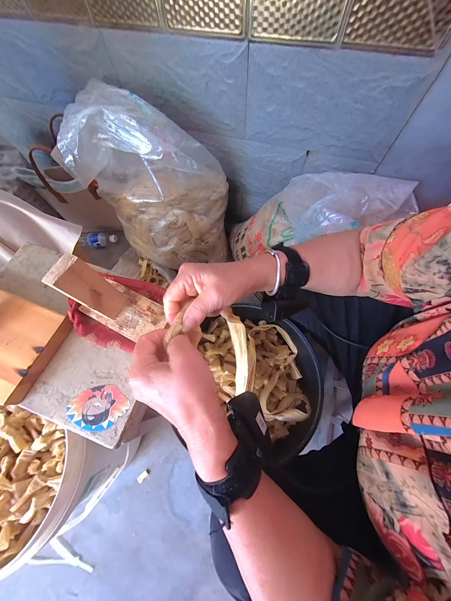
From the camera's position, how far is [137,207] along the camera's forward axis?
24.97 inches

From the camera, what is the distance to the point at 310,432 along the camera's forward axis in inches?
14.19

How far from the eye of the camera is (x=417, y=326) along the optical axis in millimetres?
240

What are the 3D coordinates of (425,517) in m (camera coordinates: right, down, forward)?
(0.163, 0.176, 0.168)

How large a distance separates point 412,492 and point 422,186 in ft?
2.62

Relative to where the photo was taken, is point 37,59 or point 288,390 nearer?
point 288,390

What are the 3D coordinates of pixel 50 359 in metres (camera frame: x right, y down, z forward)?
(-0.280, 0.095, 0.330)

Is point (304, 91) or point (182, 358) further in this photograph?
point (304, 91)

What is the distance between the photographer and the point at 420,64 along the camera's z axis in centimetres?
43.2

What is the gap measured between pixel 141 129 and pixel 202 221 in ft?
0.92

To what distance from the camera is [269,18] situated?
0.43 meters

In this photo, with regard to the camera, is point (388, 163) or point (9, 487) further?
point (388, 163)

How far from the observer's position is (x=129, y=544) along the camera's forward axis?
1.879ft

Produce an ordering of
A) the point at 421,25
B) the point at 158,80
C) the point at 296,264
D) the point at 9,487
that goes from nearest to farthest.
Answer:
the point at 296,264, the point at 9,487, the point at 421,25, the point at 158,80

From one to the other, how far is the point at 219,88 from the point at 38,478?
94.7 cm

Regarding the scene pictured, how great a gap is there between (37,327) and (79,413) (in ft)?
0.49

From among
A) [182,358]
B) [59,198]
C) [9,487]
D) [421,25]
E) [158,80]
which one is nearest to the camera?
[182,358]

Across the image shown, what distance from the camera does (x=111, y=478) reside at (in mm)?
504

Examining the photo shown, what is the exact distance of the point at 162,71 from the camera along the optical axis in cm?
55.0

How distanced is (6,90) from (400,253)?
1299 millimetres

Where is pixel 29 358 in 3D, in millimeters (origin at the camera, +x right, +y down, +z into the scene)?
(-294, 88, 310)

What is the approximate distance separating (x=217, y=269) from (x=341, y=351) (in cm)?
29.8

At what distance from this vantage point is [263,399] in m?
0.42
